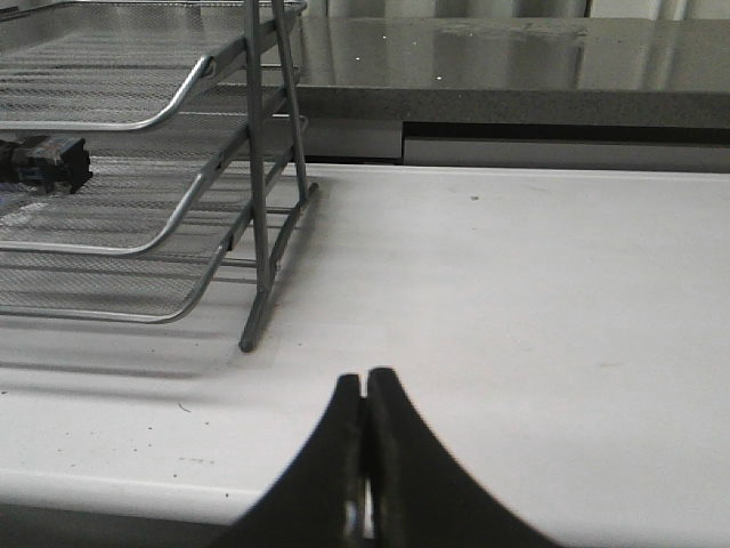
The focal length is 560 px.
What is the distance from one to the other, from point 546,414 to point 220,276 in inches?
10.78

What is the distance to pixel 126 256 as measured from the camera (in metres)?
0.30

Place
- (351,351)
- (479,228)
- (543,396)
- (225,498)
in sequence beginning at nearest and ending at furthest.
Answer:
(225,498), (543,396), (351,351), (479,228)

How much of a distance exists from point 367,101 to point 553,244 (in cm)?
26.7

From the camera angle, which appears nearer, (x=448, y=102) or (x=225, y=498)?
(x=225, y=498)

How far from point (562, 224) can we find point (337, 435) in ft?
1.64

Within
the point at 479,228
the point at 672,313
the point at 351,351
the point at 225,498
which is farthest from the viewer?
the point at 479,228

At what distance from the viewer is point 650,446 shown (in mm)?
312

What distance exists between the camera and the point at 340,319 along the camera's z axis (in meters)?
0.42

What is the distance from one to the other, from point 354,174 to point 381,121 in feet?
0.23

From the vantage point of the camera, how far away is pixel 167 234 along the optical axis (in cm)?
30.5

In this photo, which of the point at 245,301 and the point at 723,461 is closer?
the point at 723,461

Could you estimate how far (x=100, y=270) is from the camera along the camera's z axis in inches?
18.43

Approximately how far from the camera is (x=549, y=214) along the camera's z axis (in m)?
0.56

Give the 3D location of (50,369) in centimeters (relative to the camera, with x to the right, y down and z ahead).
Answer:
(-20.4, 7.1, 37.3)

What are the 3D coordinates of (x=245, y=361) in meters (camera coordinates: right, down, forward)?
(-0.077, 0.067, 0.376)

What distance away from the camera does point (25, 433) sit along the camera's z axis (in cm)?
32.6

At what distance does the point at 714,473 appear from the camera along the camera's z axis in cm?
29.7

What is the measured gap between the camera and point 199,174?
1.073 feet

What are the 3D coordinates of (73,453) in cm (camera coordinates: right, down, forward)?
(-15.9, 10.7, 31.4)

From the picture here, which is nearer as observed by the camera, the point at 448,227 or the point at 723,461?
the point at 723,461

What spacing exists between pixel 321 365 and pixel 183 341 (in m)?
0.10

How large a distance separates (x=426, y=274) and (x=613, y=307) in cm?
14.4
